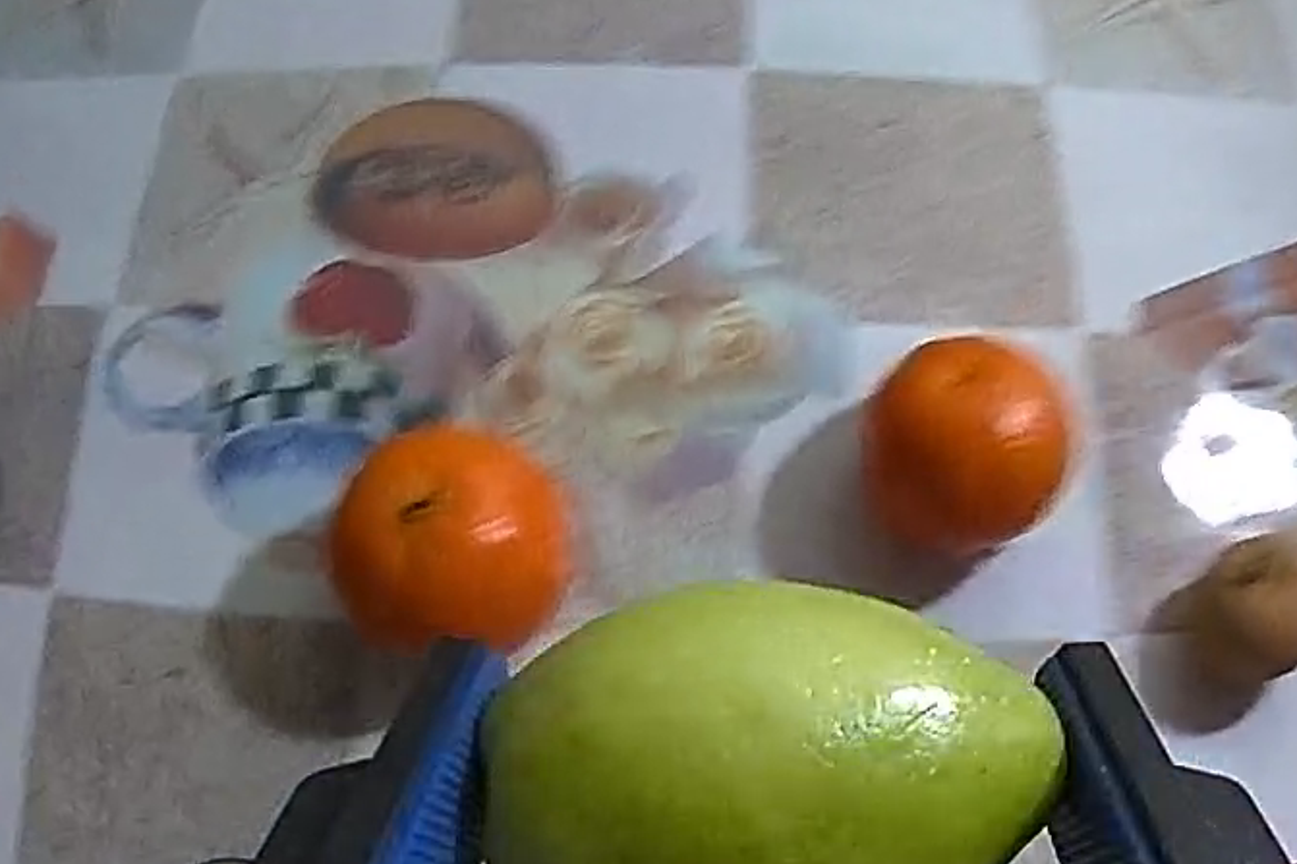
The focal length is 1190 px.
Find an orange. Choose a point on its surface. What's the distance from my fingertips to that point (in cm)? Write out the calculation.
Where the fingertips would meet: at (755, 658), depth ≈ 13.1 cm
Orange: at (451, 536), depth ≈ 17.3 cm
Forward = object depth - fingertip depth = 17.3 - 13.1 = 4.2 cm
Right of the fingertips ≈ -4.6 cm
Down from the fingertips ≈ -0.7 cm
Distance = √(forward² + right² + down²) = √(4.2² + (-4.6)² + (-0.7)²) = 6.3 cm
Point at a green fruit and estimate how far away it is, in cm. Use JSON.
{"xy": [741, 779], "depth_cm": 9.2}
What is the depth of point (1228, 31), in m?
0.268
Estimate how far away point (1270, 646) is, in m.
0.183
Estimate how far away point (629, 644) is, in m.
0.101
